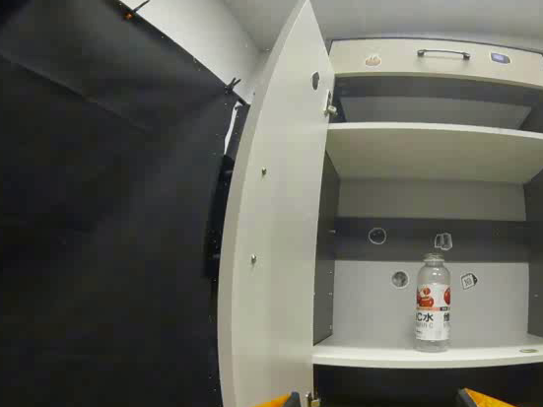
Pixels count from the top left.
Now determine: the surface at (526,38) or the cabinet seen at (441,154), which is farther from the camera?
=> surface at (526,38)
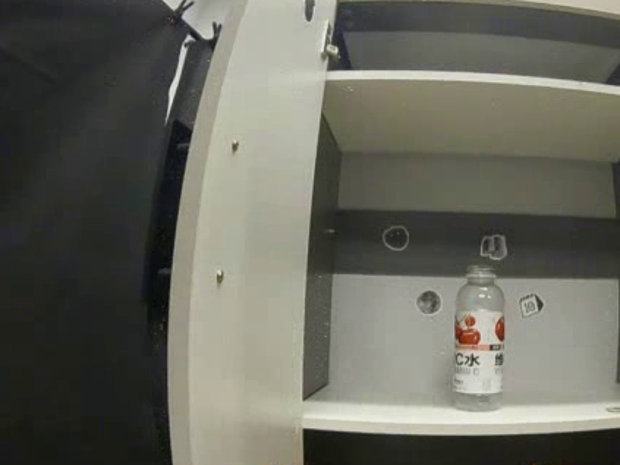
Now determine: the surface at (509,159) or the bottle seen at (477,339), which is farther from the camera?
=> surface at (509,159)
